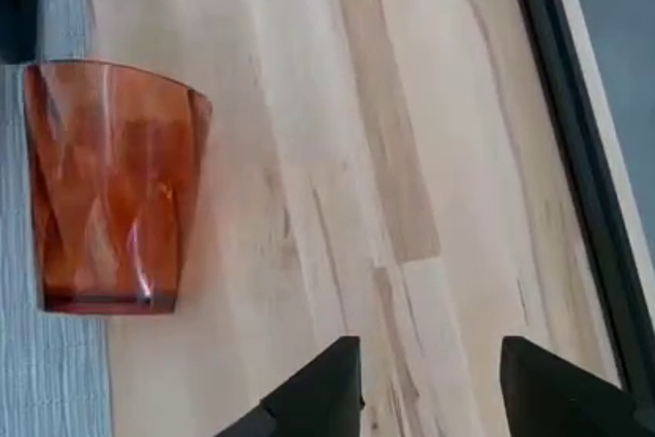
Which direction, left or right, in the camera's frame, would you tell someone to slide the gripper so it sits level with the orange tumbler side to side?
=> left
If the camera image were mistakenly flipped horizontally, would the orange tumbler appear to the right or left of the gripper?
=> right
